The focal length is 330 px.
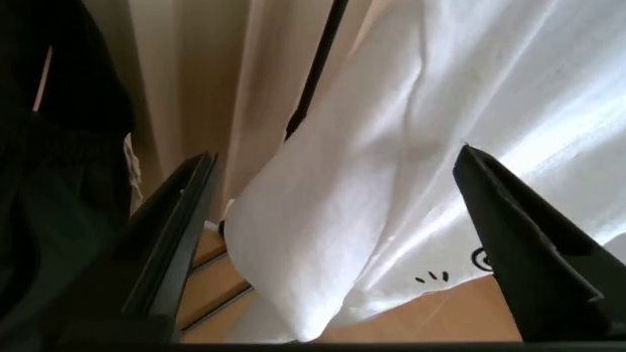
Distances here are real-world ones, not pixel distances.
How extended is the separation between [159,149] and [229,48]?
0.927ft

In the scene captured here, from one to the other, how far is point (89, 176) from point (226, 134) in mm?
564

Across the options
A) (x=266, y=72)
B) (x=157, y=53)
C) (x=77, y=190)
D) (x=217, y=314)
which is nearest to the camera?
(x=77, y=190)

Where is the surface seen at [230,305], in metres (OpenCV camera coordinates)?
(-0.287, 0.452, 1.134)

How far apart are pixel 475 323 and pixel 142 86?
1491 mm

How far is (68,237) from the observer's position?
0.894ft

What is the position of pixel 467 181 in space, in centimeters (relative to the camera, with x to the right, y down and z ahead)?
(7.7, 0.3, 16.3)

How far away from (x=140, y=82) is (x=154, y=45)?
74 mm

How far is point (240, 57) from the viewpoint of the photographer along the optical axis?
67.5 centimetres

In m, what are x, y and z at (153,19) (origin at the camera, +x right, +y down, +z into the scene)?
(-0.254, -0.250, 0.512)

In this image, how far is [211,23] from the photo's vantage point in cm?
57.7

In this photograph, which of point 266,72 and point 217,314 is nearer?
point 266,72

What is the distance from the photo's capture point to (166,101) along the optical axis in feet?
2.17

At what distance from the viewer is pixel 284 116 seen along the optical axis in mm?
934

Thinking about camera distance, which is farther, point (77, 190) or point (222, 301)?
point (222, 301)

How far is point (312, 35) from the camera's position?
0.73m

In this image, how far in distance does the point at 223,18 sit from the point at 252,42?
8.7 centimetres

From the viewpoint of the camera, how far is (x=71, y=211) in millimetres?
279

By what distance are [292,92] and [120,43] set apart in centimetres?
44.0

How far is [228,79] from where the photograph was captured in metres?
0.71

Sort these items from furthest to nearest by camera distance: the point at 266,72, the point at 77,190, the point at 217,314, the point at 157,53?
the point at 217,314 > the point at 266,72 > the point at 157,53 > the point at 77,190

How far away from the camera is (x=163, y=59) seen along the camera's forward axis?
1.901ft

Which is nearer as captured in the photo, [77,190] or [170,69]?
[77,190]
